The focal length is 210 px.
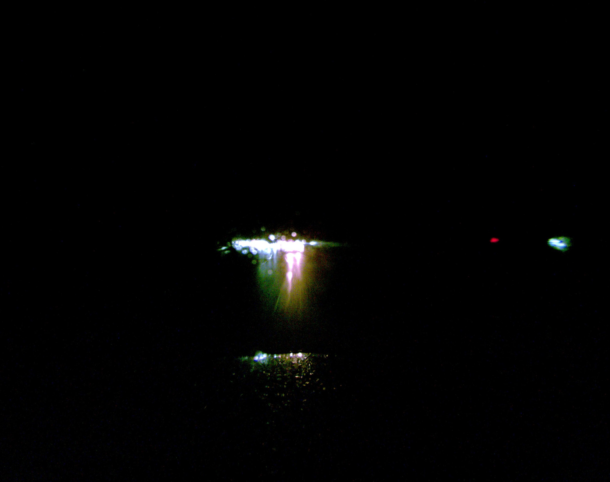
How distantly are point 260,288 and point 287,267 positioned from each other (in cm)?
600

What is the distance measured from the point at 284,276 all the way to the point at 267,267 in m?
4.07

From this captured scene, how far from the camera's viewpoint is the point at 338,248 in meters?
33.4

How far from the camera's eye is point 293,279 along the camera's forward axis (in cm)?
939

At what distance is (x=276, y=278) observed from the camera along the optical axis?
983 centimetres

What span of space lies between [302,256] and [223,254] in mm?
8042

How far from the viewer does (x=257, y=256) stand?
24.0m

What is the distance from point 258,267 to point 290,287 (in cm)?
777

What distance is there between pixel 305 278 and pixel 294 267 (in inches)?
169

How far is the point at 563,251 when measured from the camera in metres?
17.1

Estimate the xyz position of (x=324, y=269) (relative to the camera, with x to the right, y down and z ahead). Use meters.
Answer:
(1.01, 1.44, 12.08)

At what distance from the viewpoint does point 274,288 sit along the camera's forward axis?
7.88 metres

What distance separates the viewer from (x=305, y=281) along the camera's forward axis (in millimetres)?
8999

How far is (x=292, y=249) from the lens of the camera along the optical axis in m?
31.2

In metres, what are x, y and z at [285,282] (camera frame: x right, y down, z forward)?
(-0.85, 1.63, 8.86)

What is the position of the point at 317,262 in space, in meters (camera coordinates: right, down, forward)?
(0.86, 1.38, 15.94)

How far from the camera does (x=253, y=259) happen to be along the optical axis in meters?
20.4
